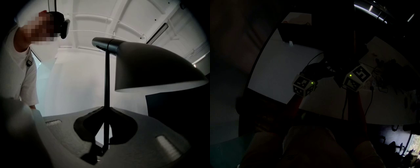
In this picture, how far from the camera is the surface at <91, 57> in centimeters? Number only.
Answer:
203
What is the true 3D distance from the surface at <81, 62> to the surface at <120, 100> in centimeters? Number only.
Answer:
207
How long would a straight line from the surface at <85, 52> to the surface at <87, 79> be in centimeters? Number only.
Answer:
145
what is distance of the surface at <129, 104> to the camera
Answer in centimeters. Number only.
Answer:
159
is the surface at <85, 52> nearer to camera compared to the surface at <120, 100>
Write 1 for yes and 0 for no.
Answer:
0
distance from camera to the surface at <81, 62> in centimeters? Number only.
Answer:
180
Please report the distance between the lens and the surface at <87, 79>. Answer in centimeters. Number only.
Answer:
161
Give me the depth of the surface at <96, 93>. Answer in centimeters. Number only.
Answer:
151
